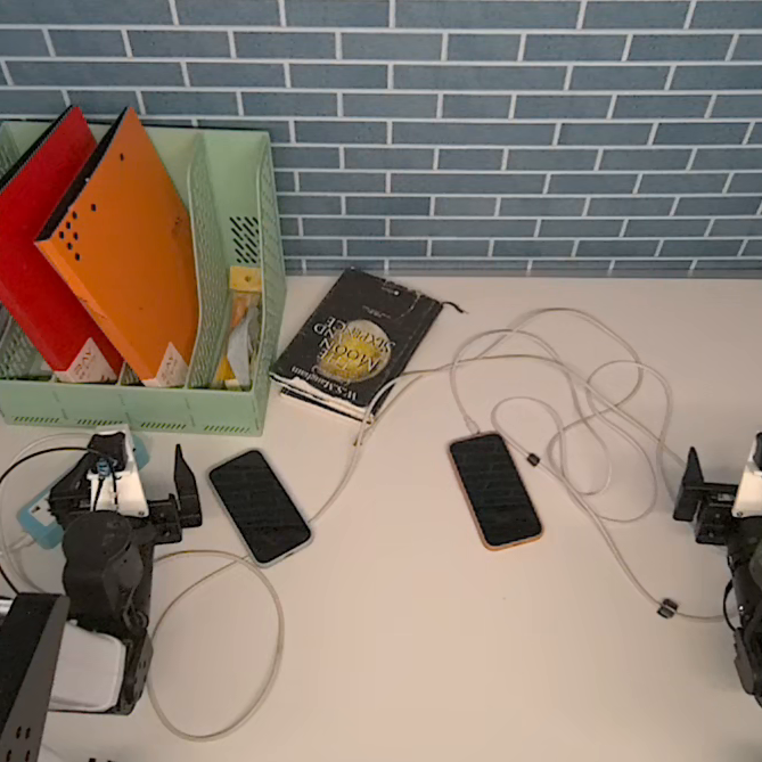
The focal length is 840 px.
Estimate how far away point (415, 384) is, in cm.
111.3
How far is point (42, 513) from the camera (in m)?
0.956
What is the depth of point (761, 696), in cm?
71.3
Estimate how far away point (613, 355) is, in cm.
115.3
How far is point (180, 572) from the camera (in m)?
0.929
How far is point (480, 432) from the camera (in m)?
1.060
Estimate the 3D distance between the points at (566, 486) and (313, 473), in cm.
30.5
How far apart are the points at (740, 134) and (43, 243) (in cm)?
86.2
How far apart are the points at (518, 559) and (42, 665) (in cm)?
58.7
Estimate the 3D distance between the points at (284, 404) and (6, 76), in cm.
52.7
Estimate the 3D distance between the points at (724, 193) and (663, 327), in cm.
20.3
